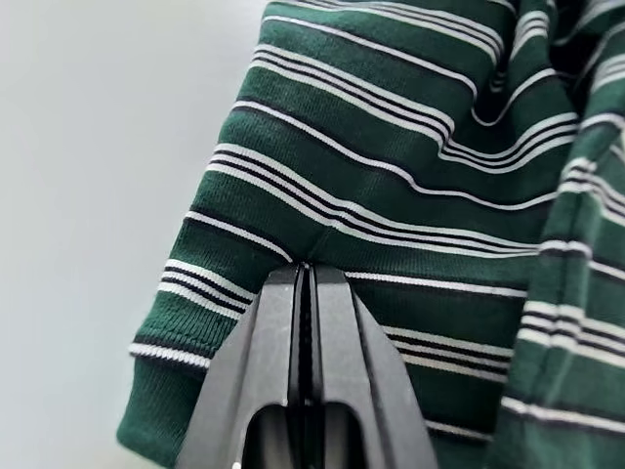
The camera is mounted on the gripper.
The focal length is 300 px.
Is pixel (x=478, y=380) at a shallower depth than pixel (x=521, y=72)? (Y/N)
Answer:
Y.
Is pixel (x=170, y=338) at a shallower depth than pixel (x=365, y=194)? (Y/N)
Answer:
Y.
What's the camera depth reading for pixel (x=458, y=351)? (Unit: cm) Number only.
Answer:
8
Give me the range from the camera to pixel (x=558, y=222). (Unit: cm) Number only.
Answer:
8
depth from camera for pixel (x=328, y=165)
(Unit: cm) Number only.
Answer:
10
